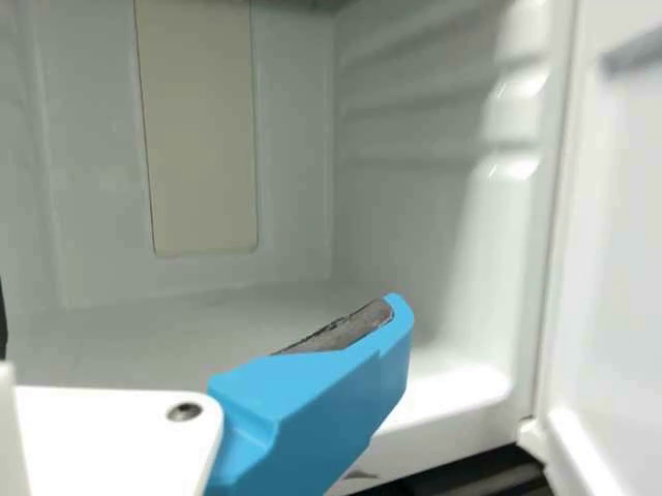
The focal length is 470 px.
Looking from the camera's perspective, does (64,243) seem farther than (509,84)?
Yes

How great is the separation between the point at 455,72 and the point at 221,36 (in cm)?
23.7

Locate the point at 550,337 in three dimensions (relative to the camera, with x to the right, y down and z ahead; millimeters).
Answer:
(124, 51, 264)

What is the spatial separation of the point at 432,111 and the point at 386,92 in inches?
2.79

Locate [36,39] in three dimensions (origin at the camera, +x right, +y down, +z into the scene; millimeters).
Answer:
(-237, -168, 376)

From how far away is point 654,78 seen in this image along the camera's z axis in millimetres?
194

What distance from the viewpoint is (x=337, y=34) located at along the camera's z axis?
1.528 ft

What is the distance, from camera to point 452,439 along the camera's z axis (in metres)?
0.266

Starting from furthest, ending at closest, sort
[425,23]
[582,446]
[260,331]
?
[260,331], [425,23], [582,446]

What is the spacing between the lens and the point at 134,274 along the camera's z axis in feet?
1.442

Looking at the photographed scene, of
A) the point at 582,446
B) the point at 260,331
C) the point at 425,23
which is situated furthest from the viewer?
the point at 260,331

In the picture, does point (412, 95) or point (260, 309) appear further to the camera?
point (260, 309)

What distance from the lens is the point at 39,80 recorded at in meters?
0.381

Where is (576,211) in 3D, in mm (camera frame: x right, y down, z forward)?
(126, -19, 241)

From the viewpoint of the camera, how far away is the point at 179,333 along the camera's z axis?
1.244 ft

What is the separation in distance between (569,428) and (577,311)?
62 mm

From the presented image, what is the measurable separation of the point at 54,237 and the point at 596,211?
1.337ft

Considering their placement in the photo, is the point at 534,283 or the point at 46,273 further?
the point at 46,273

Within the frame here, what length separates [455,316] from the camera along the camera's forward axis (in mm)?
323

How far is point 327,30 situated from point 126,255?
0.294 m

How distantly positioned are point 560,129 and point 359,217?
22.8 centimetres

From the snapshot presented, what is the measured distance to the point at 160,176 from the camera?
436mm

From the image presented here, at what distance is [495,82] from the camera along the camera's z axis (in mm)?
273
